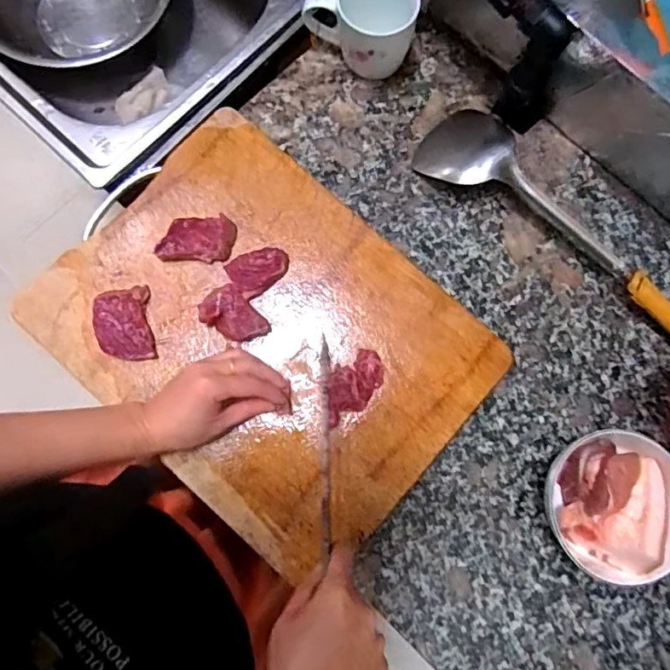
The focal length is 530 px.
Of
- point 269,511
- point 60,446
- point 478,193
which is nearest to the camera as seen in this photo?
point 60,446

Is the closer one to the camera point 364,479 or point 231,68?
point 364,479

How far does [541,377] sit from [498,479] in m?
0.11

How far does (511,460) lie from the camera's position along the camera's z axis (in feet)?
1.69

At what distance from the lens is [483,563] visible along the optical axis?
0.50 meters

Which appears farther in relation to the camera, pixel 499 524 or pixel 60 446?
pixel 499 524

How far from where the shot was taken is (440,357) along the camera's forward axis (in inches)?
20.04

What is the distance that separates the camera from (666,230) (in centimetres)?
54.4

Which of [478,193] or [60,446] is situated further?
[478,193]

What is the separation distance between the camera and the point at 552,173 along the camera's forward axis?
556 millimetres

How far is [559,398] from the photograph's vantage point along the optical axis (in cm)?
52.3

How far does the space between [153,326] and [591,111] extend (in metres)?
0.50

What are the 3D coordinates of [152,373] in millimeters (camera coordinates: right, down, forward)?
(-170, 35, 510)

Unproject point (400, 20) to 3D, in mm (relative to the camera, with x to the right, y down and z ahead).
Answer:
(63, -301, 493)

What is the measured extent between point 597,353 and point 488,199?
0.637ft

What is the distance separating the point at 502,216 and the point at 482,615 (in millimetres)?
388

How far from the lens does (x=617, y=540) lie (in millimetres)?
443

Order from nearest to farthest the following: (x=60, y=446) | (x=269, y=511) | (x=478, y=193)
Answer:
(x=60, y=446) < (x=269, y=511) < (x=478, y=193)

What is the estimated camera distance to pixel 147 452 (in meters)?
0.45

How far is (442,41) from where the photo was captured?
0.57m

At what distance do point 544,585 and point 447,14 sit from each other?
599 mm

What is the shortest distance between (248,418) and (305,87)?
13.96 inches

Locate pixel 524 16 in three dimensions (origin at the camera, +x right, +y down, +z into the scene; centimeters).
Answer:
(16.5, -27.8, 44.4)
